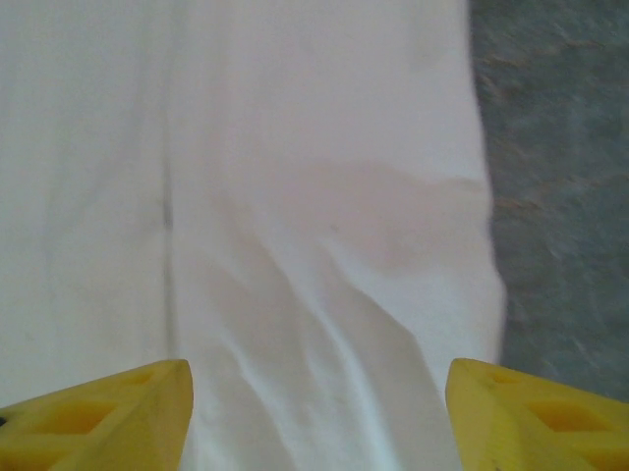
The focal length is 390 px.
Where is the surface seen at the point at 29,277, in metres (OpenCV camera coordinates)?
(-0.117, 0.018, 0.154)

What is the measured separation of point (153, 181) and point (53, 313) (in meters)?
0.067

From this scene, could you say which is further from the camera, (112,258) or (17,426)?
(112,258)

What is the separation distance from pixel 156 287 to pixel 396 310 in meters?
0.093

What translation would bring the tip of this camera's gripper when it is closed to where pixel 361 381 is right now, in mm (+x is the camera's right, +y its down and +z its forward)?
(16, 21, 51)

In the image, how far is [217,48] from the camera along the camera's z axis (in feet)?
0.497

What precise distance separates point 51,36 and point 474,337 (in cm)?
20.6

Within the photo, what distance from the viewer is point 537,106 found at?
14.2 cm

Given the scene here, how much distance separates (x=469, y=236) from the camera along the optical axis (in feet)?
0.468

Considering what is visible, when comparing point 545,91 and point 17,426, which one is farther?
point 545,91

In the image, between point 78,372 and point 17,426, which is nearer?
point 17,426

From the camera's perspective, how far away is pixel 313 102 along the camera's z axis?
0.484ft

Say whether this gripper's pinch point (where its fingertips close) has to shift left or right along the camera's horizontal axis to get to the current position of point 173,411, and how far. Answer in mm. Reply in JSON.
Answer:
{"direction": "left", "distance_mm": 32}

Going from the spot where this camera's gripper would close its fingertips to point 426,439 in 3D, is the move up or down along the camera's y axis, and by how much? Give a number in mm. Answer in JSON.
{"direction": "down", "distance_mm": 42}

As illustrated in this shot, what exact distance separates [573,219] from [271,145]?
0.380ft

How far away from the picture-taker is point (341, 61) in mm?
148

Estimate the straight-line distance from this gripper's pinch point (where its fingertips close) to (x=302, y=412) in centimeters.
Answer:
6.2

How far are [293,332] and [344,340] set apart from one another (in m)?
0.020

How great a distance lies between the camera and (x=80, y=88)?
6.09 inches

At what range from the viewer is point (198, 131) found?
15.0cm

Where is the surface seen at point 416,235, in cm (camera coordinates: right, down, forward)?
(3.7, 0.1, 14.4)

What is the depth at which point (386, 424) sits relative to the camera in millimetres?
143

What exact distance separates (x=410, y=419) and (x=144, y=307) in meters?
0.110

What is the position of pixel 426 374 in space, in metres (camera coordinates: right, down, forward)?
(0.040, 0.053, 0.142)

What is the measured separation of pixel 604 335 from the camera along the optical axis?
0.138m
